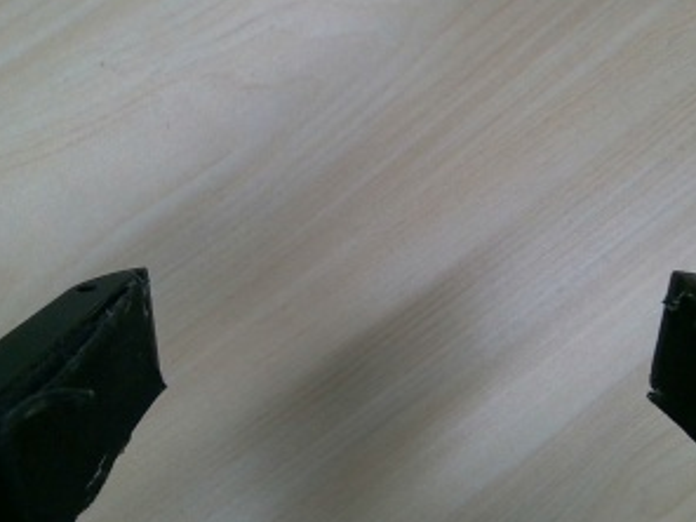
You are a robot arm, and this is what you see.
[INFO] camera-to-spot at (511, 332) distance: 15cm
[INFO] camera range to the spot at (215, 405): 15cm
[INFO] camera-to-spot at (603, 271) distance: 15cm
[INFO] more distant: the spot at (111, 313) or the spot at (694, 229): the spot at (694, 229)
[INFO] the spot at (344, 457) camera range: 15cm
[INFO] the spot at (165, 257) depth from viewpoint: 15cm
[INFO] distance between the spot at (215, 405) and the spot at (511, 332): 9cm
